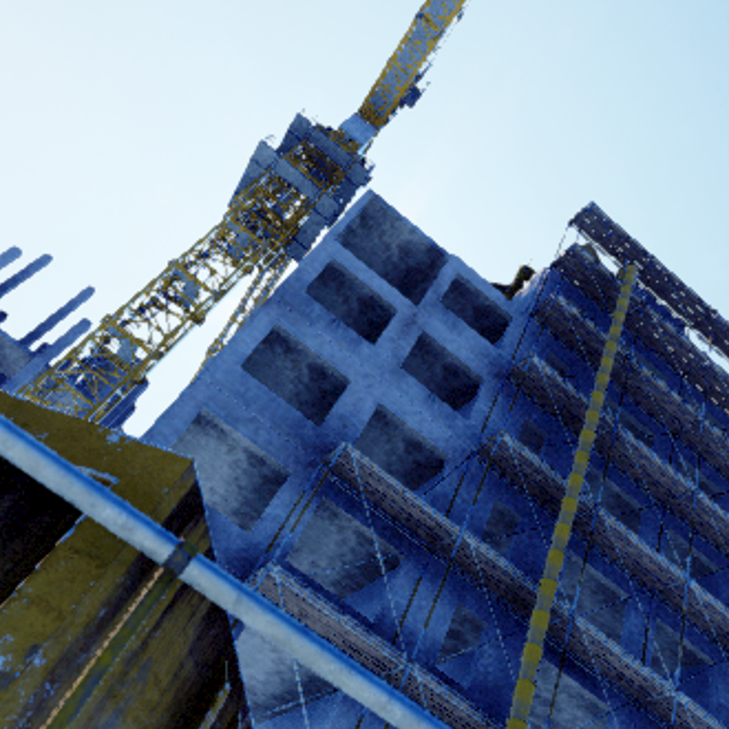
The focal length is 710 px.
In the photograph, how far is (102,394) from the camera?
44294 mm

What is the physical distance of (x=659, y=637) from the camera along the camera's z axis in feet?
80.3

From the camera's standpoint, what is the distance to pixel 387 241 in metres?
28.8

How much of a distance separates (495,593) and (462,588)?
1.03m

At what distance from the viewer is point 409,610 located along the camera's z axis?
1878 centimetres

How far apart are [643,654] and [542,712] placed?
4038 millimetres

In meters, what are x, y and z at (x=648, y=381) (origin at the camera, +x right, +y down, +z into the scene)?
(11.53, 0.70, 27.79)

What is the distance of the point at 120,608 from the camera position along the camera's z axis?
1320 millimetres

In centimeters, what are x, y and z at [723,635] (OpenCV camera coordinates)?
(1293, 972, 2426)

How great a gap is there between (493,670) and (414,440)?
24.7 ft

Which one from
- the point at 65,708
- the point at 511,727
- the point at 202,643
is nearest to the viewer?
the point at 65,708

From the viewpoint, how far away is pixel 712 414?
31600mm

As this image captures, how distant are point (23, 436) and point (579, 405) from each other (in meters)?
25.5

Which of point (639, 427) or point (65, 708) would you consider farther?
point (639, 427)

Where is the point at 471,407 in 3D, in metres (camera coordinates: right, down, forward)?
(3.80, 1.52, 24.27)

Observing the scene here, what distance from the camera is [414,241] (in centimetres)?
2825

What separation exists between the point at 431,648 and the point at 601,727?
8.10 metres

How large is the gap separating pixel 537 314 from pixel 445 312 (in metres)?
4.50

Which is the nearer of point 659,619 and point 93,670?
point 93,670

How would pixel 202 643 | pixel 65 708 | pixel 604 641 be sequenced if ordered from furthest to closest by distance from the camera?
pixel 604 641, pixel 202 643, pixel 65 708

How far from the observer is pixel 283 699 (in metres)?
20.2

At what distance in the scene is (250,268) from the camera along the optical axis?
40776mm

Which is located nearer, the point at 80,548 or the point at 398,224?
the point at 80,548
